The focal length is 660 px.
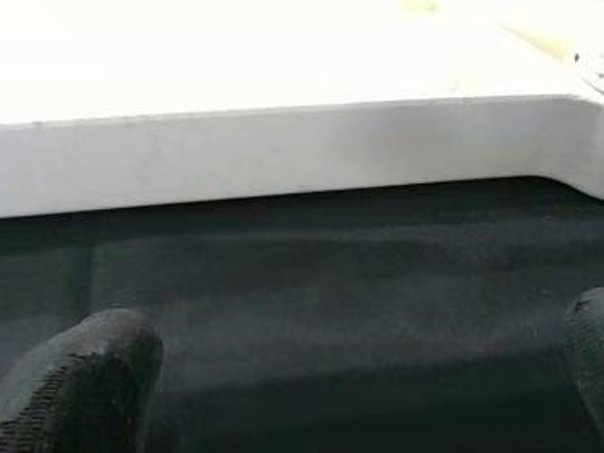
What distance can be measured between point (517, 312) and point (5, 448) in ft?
0.593

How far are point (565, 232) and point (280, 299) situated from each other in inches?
4.16

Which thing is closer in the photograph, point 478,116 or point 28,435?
point 28,435

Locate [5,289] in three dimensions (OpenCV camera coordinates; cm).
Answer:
(-9.7, 2.1, 22.0)

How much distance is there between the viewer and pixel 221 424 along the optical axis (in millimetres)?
199

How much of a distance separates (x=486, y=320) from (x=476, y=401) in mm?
27

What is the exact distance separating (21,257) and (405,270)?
131mm

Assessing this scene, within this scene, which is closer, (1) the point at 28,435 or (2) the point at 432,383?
(1) the point at 28,435

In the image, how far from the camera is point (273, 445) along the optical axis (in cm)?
20.2

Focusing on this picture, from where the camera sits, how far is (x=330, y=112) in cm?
23.0

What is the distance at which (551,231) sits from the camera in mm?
236

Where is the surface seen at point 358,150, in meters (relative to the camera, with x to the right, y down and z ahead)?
(0.021, -0.028, 0.240)

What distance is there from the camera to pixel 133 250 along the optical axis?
0.231 m

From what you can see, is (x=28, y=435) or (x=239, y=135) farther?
(x=239, y=135)

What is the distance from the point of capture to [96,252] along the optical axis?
0.756 ft

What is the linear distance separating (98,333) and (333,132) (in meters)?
0.158

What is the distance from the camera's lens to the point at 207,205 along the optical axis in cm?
24.6

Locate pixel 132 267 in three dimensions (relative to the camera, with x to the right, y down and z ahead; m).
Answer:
(-0.057, 0.014, 0.227)

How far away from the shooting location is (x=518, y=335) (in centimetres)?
21.1

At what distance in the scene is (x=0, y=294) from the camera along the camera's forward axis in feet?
0.716

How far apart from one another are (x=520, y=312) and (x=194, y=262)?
4.37 inches
